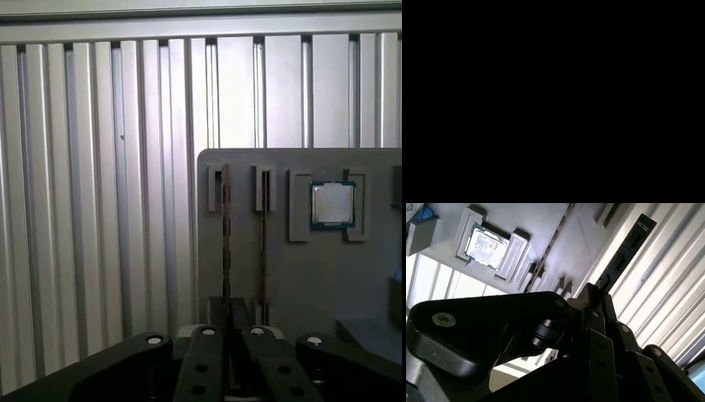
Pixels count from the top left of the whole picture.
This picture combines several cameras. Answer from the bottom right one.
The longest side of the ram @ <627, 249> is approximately 5.0 centimetres.
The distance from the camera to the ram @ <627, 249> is 13.4 centimetres.
